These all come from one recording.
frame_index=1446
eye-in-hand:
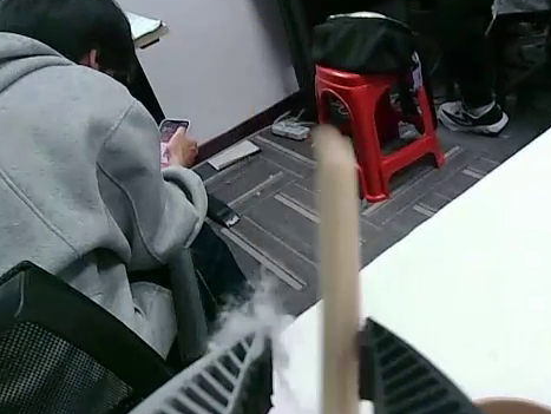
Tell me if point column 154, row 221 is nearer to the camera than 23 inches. no
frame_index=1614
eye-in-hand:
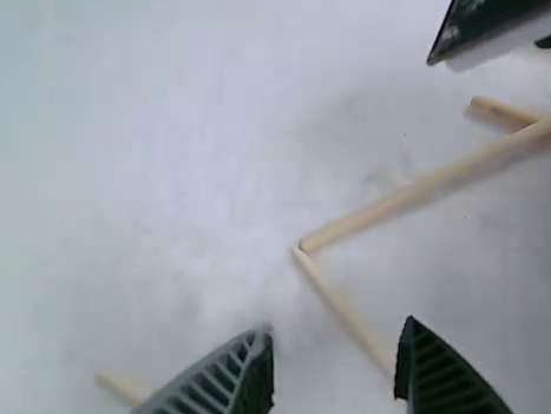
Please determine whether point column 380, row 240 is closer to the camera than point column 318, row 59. yes
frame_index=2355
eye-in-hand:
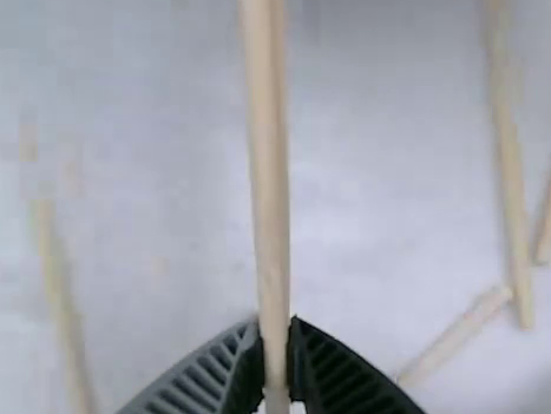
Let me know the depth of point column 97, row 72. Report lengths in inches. 7.0
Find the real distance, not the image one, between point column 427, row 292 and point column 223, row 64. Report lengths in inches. 4.1
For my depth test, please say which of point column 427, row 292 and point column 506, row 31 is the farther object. point column 427, row 292
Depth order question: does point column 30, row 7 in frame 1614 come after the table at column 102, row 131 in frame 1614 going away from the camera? yes
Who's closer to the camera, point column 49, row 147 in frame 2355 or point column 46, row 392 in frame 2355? point column 49, row 147 in frame 2355
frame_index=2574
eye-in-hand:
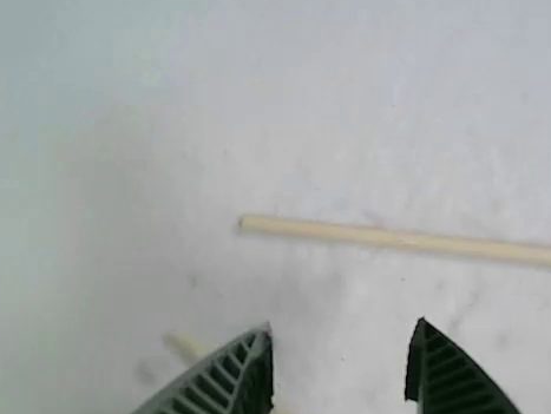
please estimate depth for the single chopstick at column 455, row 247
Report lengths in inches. 7.3
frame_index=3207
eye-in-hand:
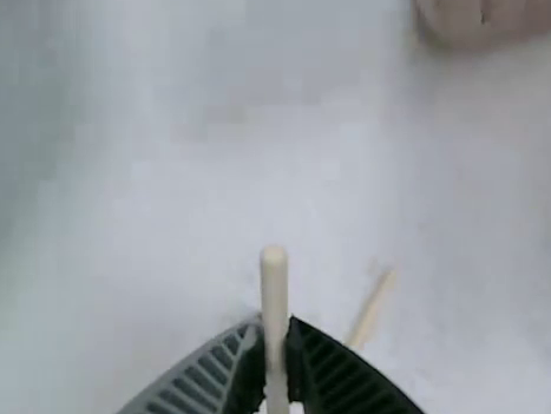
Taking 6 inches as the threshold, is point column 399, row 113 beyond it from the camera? yes
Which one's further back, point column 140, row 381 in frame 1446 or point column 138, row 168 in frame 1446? point column 138, row 168 in frame 1446
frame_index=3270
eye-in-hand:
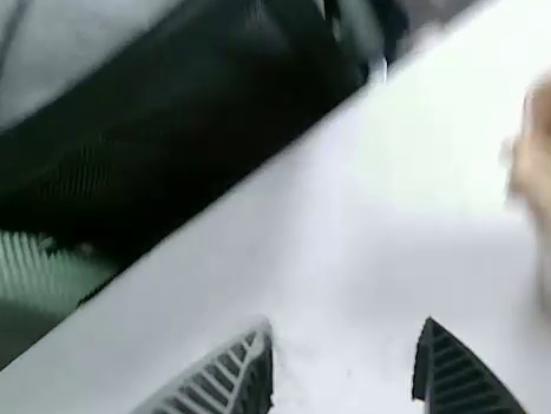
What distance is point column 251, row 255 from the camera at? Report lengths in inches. 16.9
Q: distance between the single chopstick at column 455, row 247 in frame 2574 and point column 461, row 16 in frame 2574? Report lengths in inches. 4.0
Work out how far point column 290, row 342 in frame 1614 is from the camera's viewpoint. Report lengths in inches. 7.2
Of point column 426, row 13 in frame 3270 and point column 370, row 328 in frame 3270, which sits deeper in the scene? point column 426, row 13 in frame 3270
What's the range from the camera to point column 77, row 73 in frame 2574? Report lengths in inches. 9.5
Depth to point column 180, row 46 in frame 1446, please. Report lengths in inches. 82.7
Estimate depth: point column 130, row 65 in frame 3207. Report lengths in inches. 12.6
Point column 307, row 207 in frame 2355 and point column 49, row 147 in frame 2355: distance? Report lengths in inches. 3.6
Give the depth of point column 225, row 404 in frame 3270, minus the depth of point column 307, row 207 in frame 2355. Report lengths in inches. -3.2
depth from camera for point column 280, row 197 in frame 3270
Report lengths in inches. 17.4
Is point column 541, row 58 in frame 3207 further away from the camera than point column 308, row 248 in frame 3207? no
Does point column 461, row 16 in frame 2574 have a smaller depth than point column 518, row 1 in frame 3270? yes
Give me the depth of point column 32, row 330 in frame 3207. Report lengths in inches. 13.8
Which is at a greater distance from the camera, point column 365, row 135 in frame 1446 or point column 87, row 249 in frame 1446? point column 365, row 135 in frame 1446
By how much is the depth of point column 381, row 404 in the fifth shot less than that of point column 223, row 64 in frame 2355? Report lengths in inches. 2.9
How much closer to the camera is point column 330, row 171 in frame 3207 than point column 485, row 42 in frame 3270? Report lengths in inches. 5.9
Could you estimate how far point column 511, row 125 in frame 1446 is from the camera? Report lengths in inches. 74.8
